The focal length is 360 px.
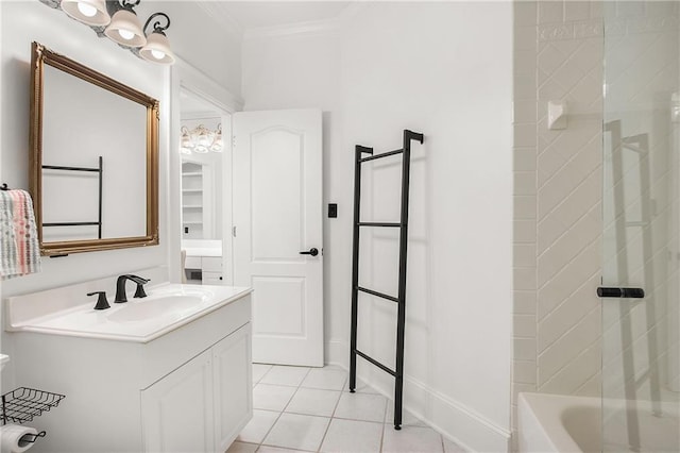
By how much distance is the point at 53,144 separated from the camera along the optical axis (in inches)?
56.6

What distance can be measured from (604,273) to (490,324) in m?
0.55

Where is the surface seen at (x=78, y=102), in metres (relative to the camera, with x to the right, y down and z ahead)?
(-1.14, -0.54, 1.55)

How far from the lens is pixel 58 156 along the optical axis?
1462 mm

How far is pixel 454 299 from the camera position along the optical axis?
1.93 m

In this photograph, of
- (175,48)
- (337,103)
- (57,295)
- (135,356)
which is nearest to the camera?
(135,356)

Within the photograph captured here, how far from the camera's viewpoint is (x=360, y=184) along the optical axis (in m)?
2.62

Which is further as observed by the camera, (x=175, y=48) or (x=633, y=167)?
(x=175, y=48)

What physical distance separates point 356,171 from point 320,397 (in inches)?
61.0

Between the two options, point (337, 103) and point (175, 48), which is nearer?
point (175, 48)

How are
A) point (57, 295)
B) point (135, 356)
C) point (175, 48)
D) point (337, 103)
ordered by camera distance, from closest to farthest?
1. point (135, 356)
2. point (57, 295)
3. point (175, 48)
4. point (337, 103)

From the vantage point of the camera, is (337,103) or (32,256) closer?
(32,256)

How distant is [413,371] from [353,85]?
2.08m

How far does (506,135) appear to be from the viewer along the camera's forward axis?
1.64 m

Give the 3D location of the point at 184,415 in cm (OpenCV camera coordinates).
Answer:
(-60, 73, 138)

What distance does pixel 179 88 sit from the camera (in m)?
2.21

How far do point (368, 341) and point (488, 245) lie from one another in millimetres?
1218

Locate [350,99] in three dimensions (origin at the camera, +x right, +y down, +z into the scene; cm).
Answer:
(8, -99, 277)

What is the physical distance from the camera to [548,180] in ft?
5.17

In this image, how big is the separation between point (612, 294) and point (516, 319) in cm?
38

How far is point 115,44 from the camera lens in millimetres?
1733

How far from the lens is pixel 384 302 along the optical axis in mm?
2414

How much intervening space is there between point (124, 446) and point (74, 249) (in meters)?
0.83
